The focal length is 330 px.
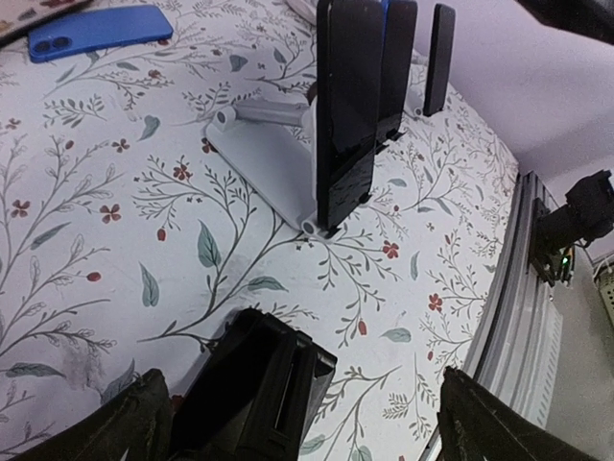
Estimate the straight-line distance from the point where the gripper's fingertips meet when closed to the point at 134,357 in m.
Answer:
0.108

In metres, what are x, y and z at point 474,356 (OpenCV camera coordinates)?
(0.158, 0.121, 0.259)

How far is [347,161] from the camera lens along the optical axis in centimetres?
20.4

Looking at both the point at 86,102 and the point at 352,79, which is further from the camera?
the point at 86,102

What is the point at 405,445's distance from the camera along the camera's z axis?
189mm

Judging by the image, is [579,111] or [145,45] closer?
[145,45]

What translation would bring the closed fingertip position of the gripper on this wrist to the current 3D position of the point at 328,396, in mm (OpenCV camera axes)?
(15, 55, 93)

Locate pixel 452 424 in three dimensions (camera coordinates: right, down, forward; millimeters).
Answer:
(46, 61, 82)

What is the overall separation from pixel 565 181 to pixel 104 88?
2.651 feet

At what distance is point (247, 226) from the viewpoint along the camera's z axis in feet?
0.719

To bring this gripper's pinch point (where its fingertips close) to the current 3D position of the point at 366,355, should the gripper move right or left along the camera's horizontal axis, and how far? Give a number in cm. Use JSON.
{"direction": "right", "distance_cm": 4.3}

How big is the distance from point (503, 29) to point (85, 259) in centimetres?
73.2

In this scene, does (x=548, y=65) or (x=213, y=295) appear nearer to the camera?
(x=213, y=295)

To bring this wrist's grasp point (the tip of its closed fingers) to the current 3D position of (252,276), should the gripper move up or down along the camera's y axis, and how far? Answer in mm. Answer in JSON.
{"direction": "up", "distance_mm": 20}

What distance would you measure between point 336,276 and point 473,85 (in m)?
0.585

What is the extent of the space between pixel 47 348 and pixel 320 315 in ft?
0.554

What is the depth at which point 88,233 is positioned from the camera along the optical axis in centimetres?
16.6

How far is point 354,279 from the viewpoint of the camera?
0.238 metres

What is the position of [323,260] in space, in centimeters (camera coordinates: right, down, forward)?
(1.4, 2.5, 23.4)

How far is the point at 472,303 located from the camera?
28.8 cm

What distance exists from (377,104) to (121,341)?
219 millimetres

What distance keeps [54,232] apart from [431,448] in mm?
297

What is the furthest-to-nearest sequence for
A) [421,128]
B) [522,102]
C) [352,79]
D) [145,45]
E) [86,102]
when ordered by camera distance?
[522,102] → [421,128] → [145,45] → [86,102] → [352,79]

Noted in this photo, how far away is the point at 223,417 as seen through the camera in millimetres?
136

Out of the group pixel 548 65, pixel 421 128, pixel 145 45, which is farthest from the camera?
pixel 548 65

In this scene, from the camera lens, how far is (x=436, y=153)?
0.391 m

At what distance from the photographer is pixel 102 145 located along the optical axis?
7.66 inches
